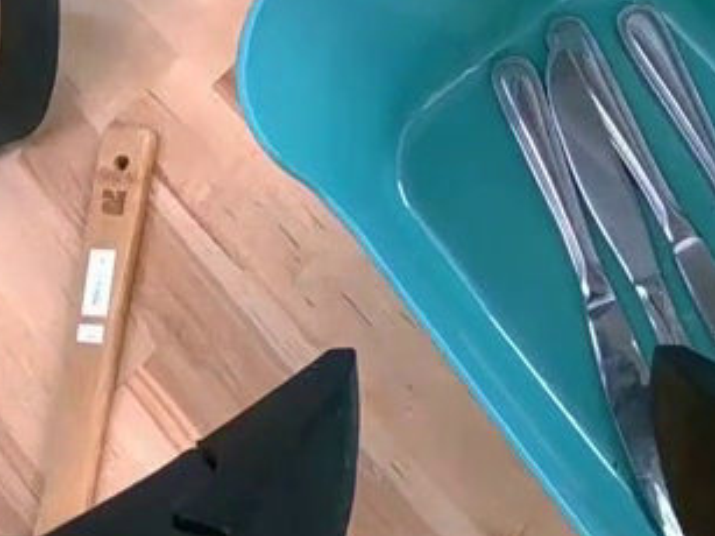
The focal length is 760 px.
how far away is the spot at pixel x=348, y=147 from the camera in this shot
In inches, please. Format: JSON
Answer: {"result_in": 11.2}
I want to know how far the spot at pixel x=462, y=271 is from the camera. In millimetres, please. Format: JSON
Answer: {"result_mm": 313}
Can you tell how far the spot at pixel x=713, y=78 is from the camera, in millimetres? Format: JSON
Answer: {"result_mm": 301}
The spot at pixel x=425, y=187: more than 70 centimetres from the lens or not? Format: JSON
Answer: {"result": false}
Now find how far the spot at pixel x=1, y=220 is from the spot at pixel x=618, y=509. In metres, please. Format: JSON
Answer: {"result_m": 0.304}
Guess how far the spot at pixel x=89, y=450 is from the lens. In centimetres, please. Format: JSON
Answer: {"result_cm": 33.9}
